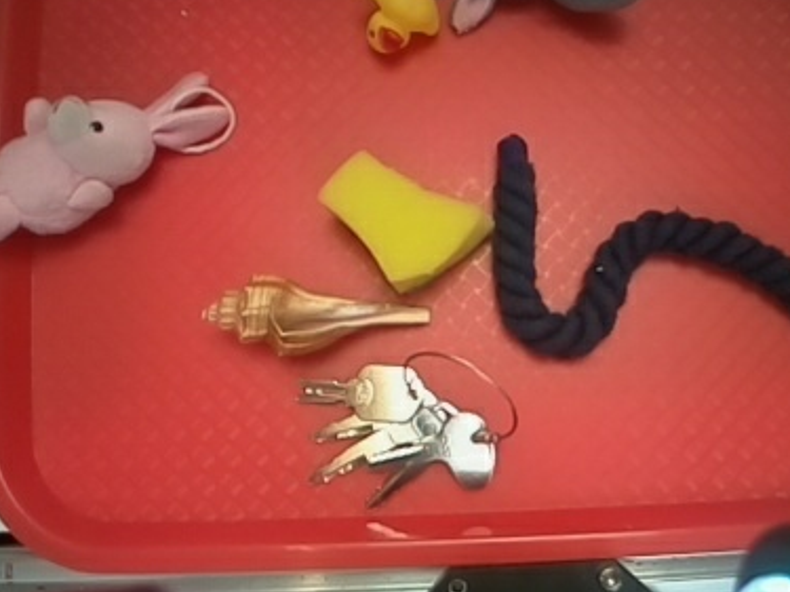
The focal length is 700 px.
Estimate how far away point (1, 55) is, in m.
0.281
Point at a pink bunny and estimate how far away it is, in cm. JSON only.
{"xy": [57, 173], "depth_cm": 26.3}
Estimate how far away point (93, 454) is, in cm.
28.3
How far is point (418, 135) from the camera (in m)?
0.295
